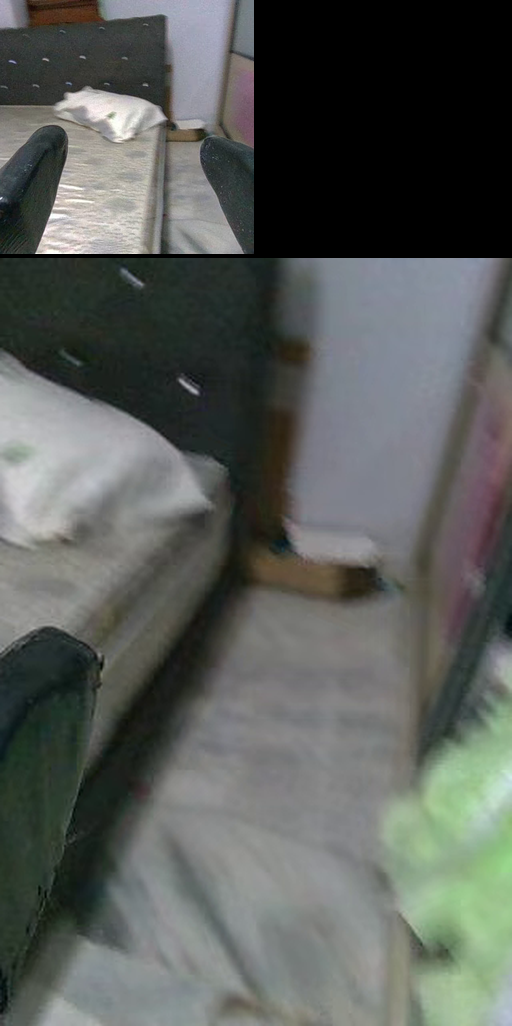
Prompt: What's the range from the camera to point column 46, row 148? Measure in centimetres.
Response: 7.6

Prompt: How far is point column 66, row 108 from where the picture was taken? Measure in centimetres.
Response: 127.4

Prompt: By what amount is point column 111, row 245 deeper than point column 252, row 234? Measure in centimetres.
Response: 45.4

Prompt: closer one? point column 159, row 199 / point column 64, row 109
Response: point column 159, row 199

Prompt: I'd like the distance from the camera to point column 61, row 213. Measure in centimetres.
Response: 62.5

